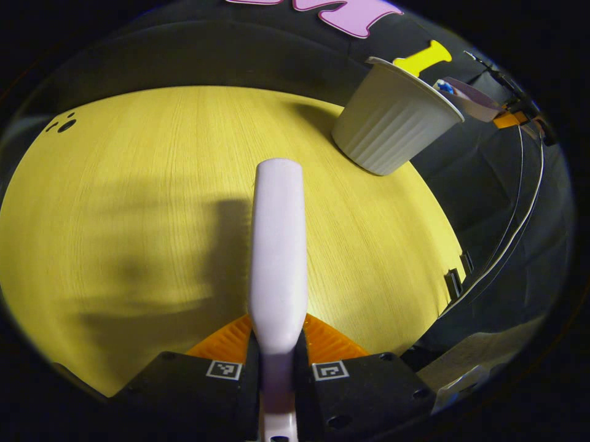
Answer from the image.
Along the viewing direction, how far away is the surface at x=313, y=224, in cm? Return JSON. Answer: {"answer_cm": 26.2}
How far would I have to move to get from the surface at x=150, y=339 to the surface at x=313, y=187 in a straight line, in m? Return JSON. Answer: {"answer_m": 0.308}
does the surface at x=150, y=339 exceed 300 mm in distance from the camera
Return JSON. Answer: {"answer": false}
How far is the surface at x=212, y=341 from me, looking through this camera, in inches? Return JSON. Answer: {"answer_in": 3.6}
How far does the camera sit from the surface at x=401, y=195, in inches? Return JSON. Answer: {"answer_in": 15.9}
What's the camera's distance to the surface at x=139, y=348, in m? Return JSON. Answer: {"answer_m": 0.106}
